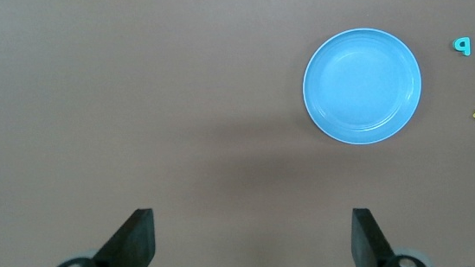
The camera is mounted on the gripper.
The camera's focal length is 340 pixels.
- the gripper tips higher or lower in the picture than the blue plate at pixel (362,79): lower
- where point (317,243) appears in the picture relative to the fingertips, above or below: below
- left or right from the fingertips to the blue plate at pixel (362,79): right
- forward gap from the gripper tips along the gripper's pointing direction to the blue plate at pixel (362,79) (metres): 0.416
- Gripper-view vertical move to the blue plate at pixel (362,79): up
